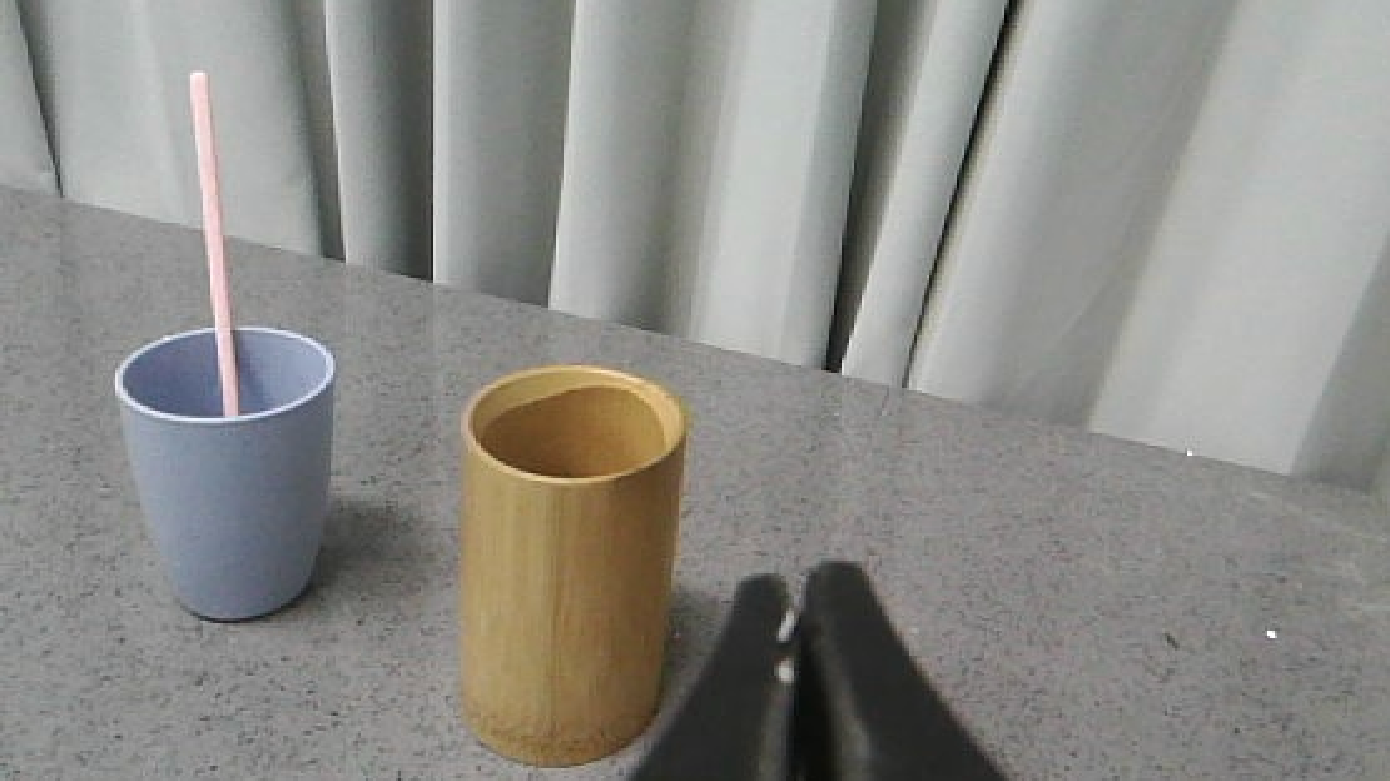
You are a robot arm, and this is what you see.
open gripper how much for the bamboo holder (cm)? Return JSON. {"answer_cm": 7.4}
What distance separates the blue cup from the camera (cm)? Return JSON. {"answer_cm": 47.1}
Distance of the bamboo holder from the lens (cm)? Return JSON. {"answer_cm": 48.4}
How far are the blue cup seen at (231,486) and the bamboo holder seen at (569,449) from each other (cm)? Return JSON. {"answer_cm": 12.6}
